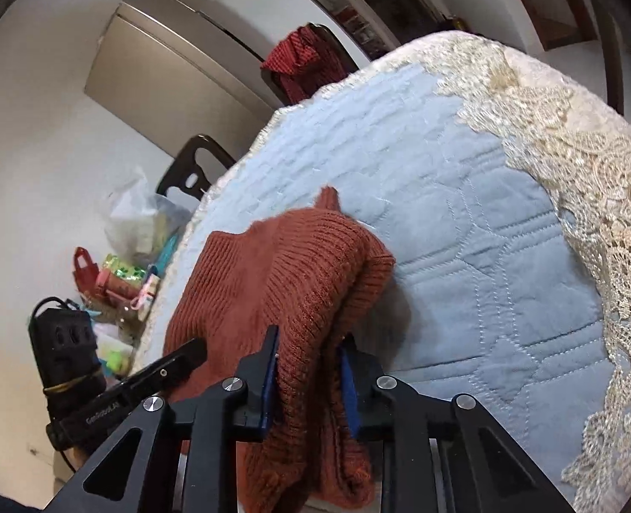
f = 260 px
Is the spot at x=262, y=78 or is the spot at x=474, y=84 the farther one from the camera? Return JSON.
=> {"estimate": "spot at x=262, y=78"}
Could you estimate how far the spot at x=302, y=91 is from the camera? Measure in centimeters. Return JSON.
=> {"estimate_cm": 92.2}
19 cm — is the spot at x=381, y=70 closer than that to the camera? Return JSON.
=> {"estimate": false}
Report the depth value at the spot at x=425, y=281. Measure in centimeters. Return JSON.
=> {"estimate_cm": 13.0}
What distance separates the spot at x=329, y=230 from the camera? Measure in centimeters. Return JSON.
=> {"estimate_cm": 11.9}
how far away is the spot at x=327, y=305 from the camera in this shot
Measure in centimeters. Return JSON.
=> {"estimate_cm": 9.5}
